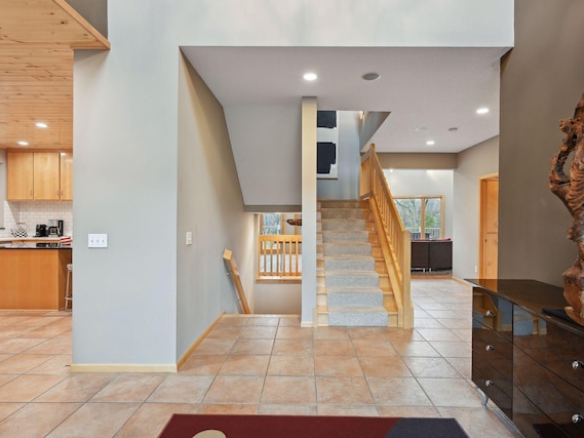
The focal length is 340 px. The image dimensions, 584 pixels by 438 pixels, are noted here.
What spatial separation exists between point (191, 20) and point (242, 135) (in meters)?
2.07

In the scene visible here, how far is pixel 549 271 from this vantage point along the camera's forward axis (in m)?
2.54

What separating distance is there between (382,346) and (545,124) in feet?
7.91

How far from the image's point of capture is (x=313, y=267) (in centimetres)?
405

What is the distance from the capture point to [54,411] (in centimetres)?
229

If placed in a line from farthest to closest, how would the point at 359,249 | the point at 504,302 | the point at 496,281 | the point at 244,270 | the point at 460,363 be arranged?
the point at 244,270
the point at 359,249
the point at 460,363
the point at 496,281
the point at 504,302

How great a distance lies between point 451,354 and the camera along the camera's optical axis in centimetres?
325

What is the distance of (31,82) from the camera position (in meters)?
3.36

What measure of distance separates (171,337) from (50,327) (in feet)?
7.33

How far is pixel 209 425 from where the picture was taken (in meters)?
2.13

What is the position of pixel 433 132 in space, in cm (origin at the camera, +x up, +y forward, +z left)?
(145, 571, -239)

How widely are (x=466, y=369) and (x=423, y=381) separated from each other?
1.63 feet

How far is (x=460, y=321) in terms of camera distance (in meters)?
4.30

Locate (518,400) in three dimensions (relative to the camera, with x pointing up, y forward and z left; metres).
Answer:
(-1.03, 1.93, -1.29)

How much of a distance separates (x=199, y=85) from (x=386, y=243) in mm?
3274

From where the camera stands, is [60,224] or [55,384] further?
[60,224]

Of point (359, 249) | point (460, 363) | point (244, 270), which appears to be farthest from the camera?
point (244, 270)

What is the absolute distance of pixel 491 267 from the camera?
6.53 meters

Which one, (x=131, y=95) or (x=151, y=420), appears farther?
(x=131, y=95)

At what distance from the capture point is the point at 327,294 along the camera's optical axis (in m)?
4.29

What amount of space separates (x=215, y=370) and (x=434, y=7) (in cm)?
363

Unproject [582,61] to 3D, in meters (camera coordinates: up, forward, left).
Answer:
(1.05, 2.25, -1.93)

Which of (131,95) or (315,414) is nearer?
(315,414)
